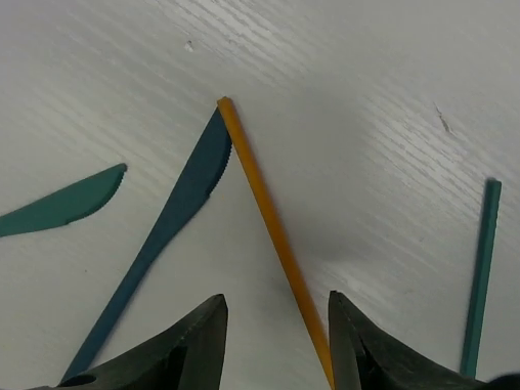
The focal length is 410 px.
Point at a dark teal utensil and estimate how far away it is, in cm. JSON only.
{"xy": [75, 203], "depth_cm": 17.0}
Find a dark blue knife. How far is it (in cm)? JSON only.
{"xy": [204, 168], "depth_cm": 15.9}
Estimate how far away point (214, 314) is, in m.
0.119
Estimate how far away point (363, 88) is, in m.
0.144
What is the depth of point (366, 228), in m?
0.164
